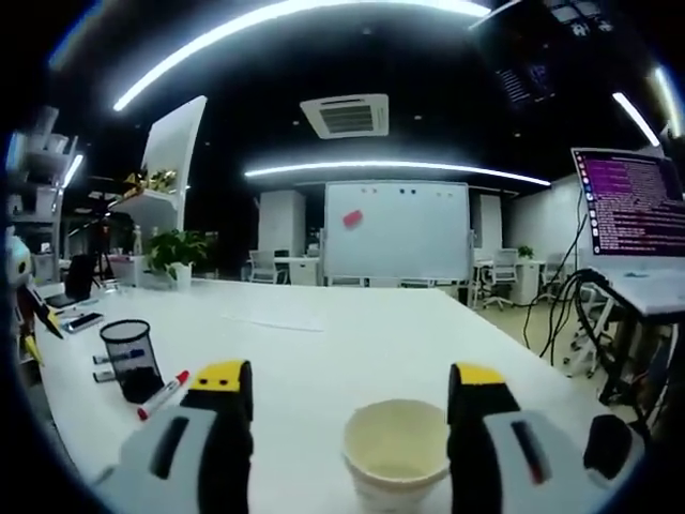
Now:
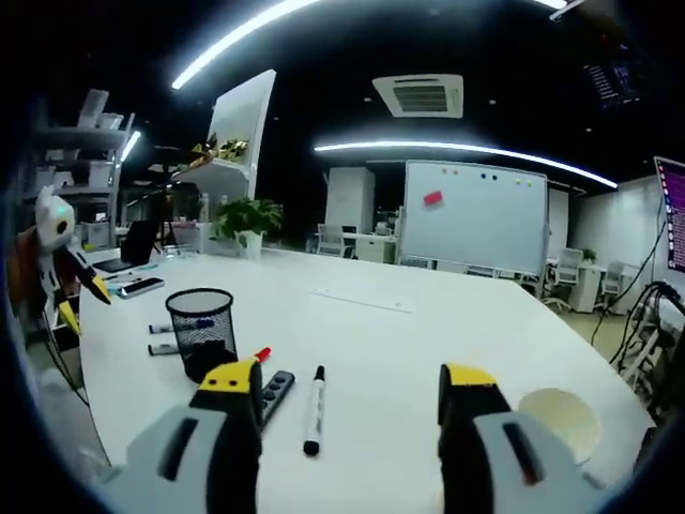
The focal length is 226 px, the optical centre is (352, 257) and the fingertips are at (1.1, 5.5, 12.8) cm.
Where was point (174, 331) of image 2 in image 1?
[111, 360]
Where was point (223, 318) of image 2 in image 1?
[144, 346]
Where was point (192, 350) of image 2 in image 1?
[126, 376]
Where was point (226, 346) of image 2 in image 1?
[154, 372]
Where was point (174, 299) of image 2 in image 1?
[107, 329]
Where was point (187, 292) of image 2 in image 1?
[117, 324]
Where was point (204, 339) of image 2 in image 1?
[136, 366]
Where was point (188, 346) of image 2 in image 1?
[124, 373]
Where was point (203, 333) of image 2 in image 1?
[136, 361]
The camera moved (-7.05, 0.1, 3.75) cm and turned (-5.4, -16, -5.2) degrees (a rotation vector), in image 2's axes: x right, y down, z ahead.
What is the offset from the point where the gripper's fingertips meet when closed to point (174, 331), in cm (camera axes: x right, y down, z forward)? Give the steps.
Same point in image 1: (111, 360)
Lens distortion: too large to triangulate
Estimated depth ≈ 18.6 cm
Right of the camera ≈ -20.0 cm
Down from the camera ≈ 8.3 cm
From the fingertips = (right, down, depth) − fingertips = (-20.0, 8.3, 18.6) − (1.1, 5.5, 12.8) = (-21.1, 2.8, 5.8) cm
Would closing now pinch that exact spot? no
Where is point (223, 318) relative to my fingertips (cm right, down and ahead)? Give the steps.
Same point in image 1: (144, 346)
Lens distortion: too large to triangulate
Estimated depth ≈ 21.3 cm
Right of the camera ≈ -14.2 cm
Down from the camera ≈ 6.7 cm
From the fingertips = (right, down, depth) − fingertips = (-14.2, 6.7, 21.3) − (1.1, 5.5, 12.8) = (-15.3, 1.2, 8.5) cm
Would closing now pinch that exact spot? no
